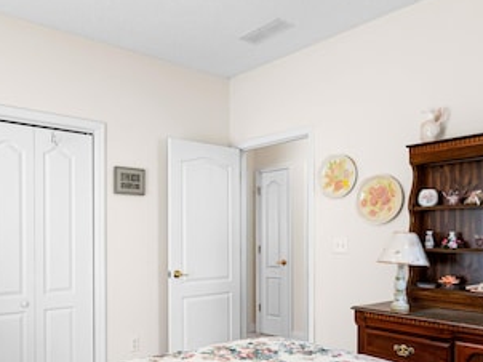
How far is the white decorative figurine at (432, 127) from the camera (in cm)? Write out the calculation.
Endpoints: (438, 107), (428, 142)
True span ≈ 22.6 cm
Apparent span = √((438 − 428)² + (142 − 107)²) = 36 px
Focal length ≈ 460 px
Distance from the camera = focal length × true span / apparent span = 460 × 22.6 / 36 = 288.8 cm
